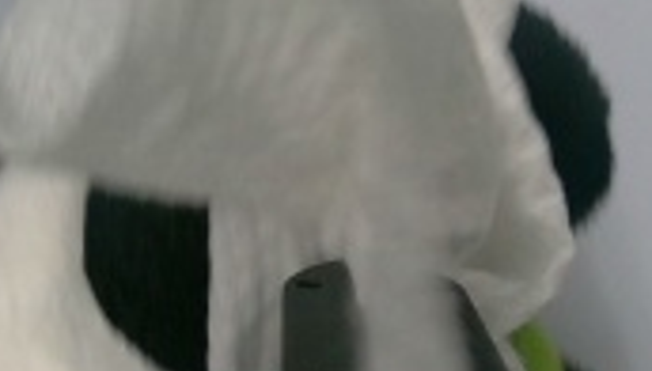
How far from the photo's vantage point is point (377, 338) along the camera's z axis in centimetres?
8.8

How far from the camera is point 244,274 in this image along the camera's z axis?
0.104 metres

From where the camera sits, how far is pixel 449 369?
81 mm

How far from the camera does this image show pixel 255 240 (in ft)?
0.341

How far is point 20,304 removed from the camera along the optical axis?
0.129 m

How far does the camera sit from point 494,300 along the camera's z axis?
0.390 ft
